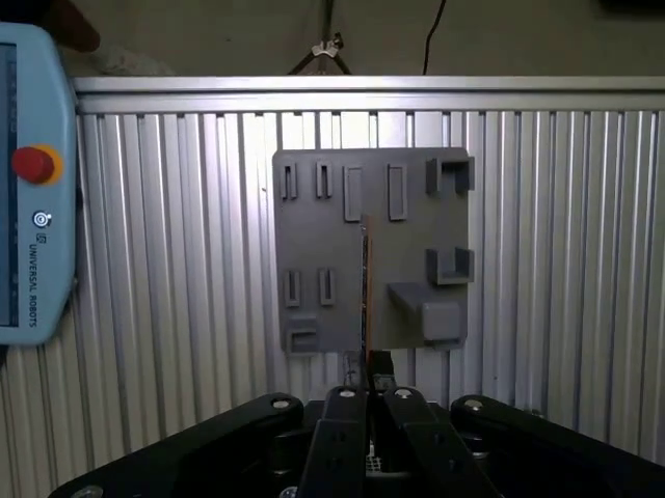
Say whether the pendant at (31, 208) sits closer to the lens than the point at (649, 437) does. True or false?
True
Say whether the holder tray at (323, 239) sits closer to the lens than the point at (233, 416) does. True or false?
False
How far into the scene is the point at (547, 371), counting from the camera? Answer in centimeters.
47
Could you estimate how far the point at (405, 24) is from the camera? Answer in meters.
1.16
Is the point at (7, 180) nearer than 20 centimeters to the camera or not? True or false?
False
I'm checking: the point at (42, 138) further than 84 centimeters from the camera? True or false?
False
